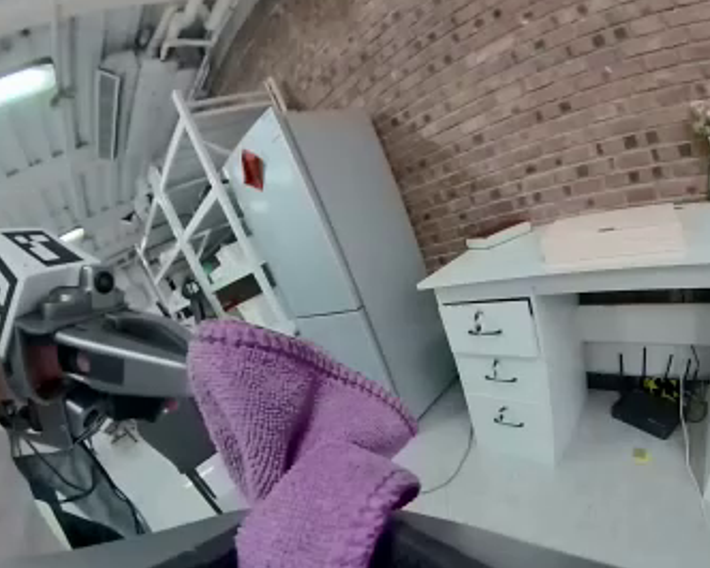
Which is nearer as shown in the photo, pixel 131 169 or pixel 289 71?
pixel 289 71

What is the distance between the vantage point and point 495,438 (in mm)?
1152

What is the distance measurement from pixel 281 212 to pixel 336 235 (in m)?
0.298

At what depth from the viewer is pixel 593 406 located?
118.9 cm

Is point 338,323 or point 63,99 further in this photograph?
point 63,99

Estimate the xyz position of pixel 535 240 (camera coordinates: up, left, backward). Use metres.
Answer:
(0.171, -0.641, -1.107)

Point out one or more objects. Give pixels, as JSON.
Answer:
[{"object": "cloth", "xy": [304, 526]}]

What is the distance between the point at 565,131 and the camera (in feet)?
3.640

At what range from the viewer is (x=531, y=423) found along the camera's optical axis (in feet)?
3.329

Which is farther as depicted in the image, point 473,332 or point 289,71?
point 289,71

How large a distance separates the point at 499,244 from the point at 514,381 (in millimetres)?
522

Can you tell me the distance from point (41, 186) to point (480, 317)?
4610mm

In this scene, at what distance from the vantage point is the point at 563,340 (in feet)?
3.406

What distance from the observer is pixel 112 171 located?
11.078 feet

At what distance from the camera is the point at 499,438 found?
1135mm

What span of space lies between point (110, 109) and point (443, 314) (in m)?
2.991

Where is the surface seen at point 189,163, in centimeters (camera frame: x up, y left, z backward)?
(88.5, 112.5, -207.5)

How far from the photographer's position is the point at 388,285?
4.973 feet
